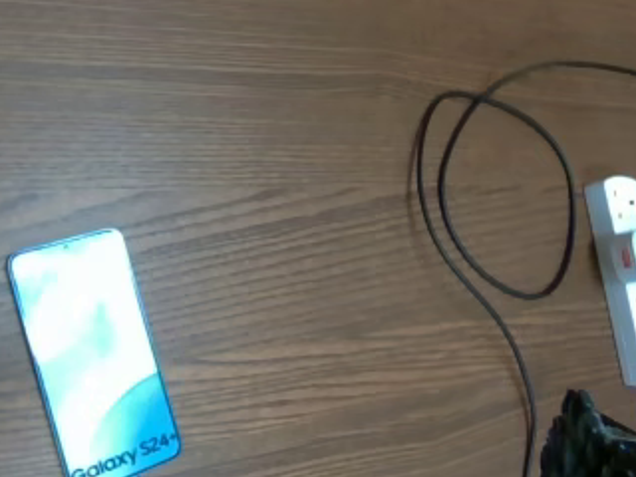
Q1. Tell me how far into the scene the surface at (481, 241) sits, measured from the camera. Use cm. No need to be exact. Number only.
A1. 61

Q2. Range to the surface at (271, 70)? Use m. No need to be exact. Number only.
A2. 0.52

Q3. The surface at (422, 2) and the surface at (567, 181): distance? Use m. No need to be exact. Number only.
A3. 0.23

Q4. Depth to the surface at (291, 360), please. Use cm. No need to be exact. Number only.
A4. 49

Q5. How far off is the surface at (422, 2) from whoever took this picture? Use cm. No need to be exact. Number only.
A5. 62

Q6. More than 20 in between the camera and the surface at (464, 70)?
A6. Yes.

